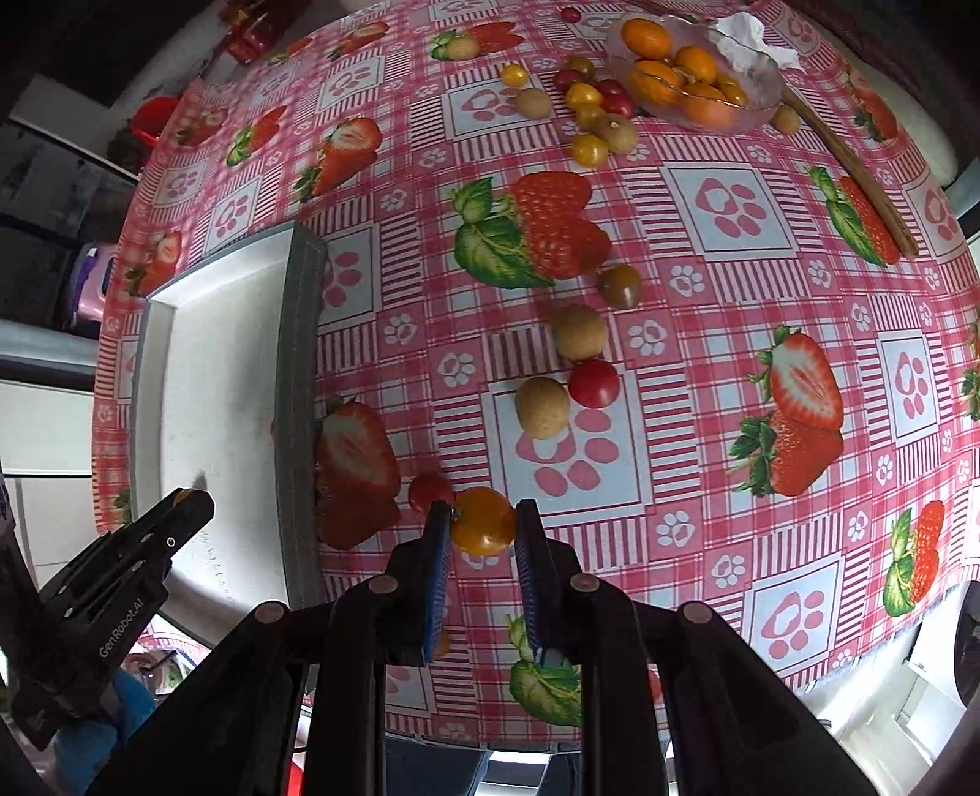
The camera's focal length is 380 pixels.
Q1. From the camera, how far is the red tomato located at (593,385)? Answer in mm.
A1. Approximately 157 millimeters.

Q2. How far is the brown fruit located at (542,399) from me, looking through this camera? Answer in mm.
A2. I'd say 158 millimeters.

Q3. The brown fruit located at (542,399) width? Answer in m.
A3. Probably around 0.023 meters.

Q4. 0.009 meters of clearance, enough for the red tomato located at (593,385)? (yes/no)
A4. no

